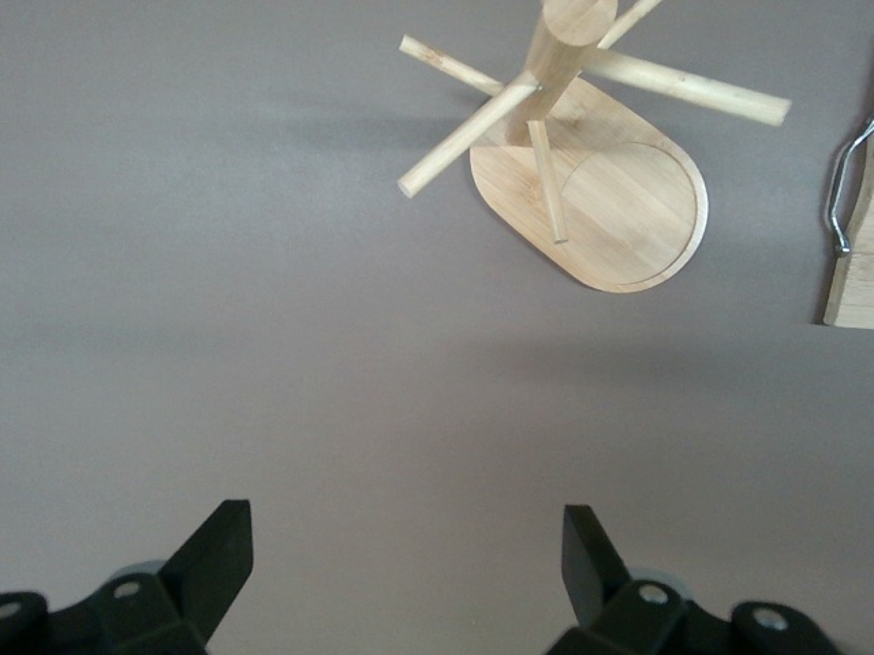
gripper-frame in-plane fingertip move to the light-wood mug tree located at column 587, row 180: 0.136m right, then 0.167m up
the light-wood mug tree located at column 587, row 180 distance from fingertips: 0.374m
